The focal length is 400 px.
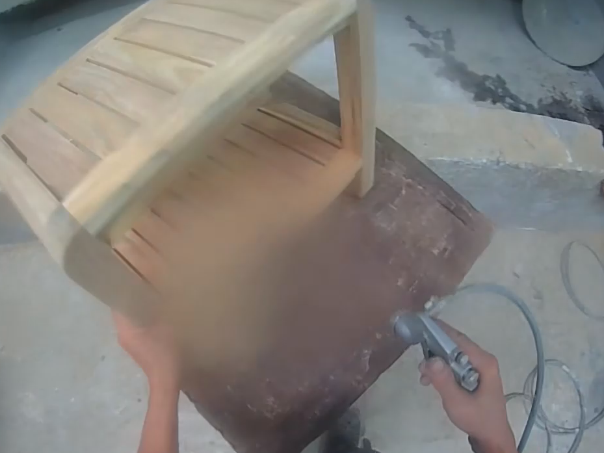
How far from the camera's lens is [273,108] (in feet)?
2.65

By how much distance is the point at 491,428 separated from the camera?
0.33 meters

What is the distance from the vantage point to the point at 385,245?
2.711 ft

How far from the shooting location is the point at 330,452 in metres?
1.17

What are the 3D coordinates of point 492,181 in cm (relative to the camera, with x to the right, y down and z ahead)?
(64.2, -16.7, 123.5)

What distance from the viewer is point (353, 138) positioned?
69.8 centimetres

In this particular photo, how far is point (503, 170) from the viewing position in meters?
1.19

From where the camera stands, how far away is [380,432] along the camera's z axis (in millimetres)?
1244

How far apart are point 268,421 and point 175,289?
1.012ft

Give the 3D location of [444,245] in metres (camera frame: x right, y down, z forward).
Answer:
(0.314, 0.033, 0.843)

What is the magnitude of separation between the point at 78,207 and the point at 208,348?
1.575 ft

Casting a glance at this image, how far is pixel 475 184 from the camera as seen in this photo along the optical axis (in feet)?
4.09

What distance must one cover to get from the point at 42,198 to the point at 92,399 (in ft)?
4.15

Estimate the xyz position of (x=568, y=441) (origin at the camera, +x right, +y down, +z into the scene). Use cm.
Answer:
(110.8, 77.7, 115.2)

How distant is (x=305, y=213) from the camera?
0.74 meters
